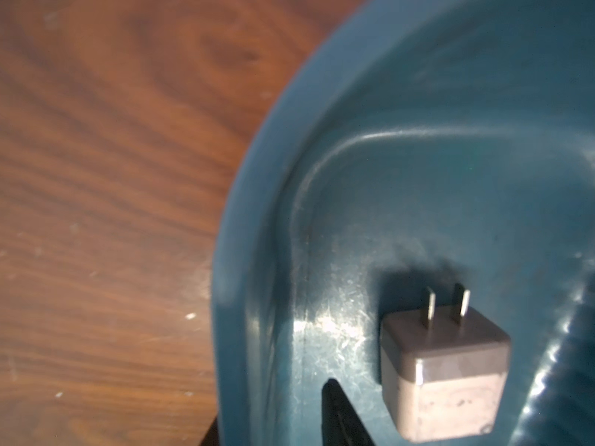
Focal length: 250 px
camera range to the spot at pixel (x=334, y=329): 11.6 centimetres
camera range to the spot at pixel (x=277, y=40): 8.2 centimetres
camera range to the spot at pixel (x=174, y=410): 12.2 centimetres
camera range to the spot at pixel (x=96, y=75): 8.0 centimetres
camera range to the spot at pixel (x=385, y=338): 11.1 centimetres
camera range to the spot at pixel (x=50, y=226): 9.1 centimetres
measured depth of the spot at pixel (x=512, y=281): 11.4 centimetres
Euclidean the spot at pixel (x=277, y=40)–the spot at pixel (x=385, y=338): 11.6 centimetres
